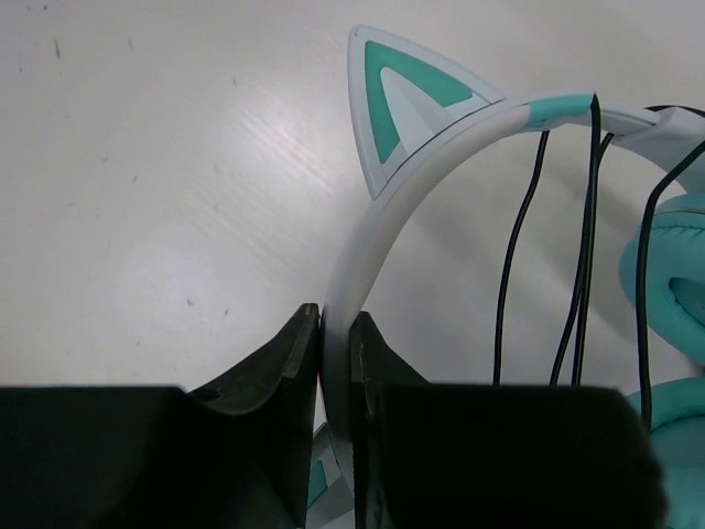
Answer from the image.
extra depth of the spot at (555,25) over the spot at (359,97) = 13.6 cm.
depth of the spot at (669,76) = 26.8 cm.
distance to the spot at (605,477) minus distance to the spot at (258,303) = -26.5 cm.
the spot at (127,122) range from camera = 28.0 cm.
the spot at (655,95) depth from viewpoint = 27.0 cm.
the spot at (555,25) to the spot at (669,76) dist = 7.9 cm.
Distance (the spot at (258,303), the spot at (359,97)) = 19.4 cm.
